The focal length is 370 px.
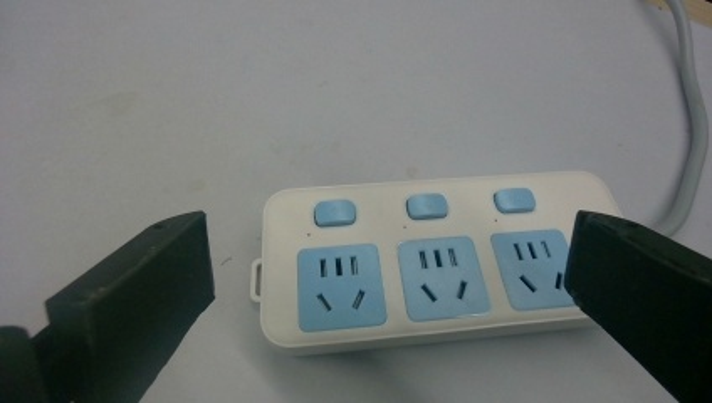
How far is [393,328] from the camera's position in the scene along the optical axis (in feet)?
0.458

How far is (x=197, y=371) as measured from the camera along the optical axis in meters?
0.156

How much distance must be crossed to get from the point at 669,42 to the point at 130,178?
395 millimetres

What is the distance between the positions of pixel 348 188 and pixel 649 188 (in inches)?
7.06

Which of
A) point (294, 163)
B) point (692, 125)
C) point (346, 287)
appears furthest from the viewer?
point (692, 125)

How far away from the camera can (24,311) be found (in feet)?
0.545

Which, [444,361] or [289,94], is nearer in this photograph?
[444,361]

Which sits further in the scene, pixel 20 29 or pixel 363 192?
pixel 20 29

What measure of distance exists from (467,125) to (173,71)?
0.202 metres

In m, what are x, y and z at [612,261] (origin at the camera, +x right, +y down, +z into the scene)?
(0.055, 0.013, 0.077)

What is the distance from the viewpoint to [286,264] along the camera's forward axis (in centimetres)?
15.2

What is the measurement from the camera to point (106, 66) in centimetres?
25.1

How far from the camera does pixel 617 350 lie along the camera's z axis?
16.5cm

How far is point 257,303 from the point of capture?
0.172m

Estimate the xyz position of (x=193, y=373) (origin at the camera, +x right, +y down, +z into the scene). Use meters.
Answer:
(-0.069, 0.074, 0.155)

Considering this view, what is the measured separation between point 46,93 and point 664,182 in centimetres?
38.9

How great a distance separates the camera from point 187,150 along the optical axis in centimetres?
21.6

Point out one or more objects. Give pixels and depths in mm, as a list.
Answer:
- white power strip (437, 259): 154 mm
